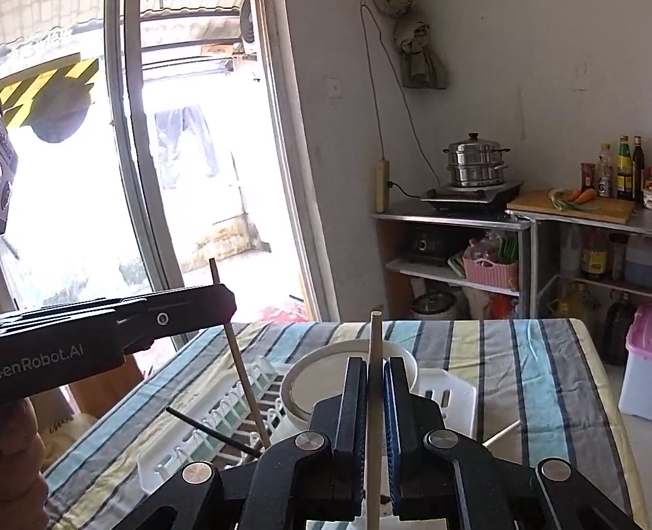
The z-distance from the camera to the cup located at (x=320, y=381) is 0.410 meters.
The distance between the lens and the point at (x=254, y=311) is 2.530 meters.
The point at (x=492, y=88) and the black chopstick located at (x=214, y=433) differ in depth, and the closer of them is the black chopstick located at (x=214, y=433).
